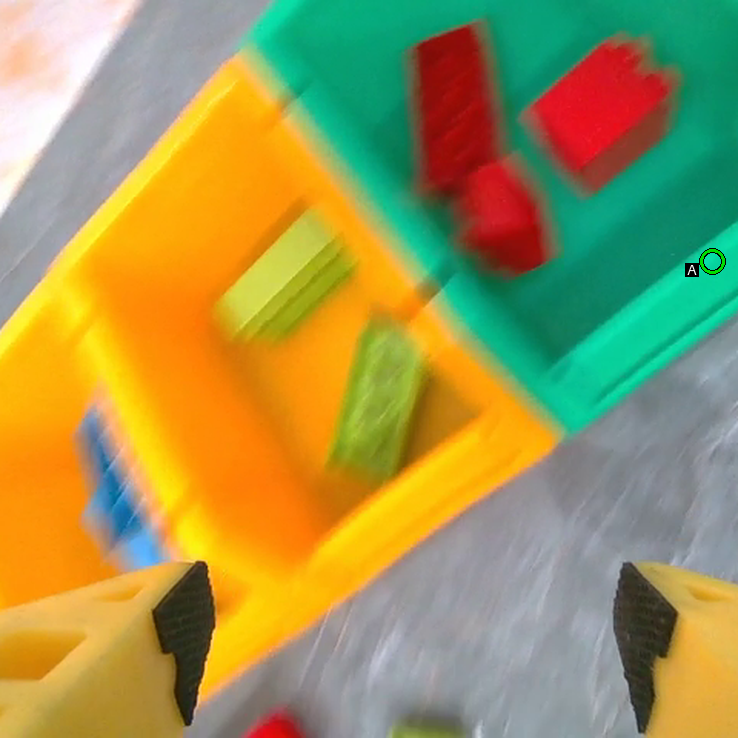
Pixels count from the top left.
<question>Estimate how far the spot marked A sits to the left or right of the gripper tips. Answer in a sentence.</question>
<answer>The sideways correction needed to align the end effector with the spot marked A is 3.6 inches right.</answer>
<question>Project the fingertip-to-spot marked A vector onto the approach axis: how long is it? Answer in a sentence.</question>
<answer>For the fingertips to be even with the spot marked A, the arm must advance 4.3 inches.</answer>
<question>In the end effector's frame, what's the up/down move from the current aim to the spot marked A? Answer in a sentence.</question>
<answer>On the wrist cam picture, the spot marked A is away from where the fingers aim, vertically, by 0.8 inches up.</answer>
